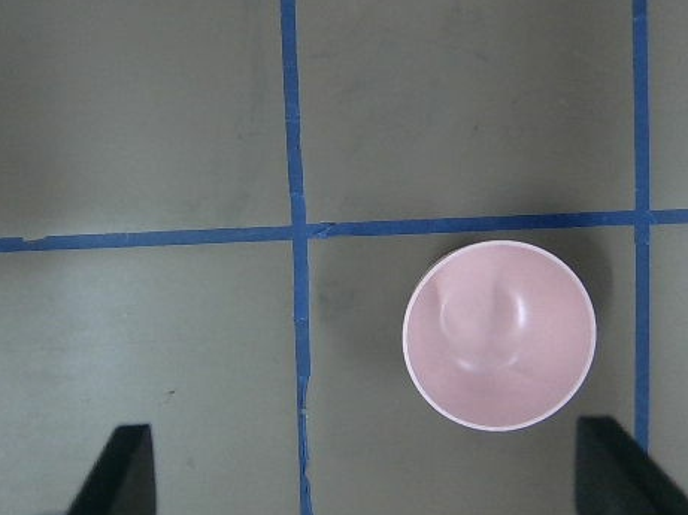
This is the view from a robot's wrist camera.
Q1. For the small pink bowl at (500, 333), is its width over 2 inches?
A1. Yes.

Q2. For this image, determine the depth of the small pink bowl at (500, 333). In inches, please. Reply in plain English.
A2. From the lens, the small pink bowl at (500, 333) is about 18.7 inches away.

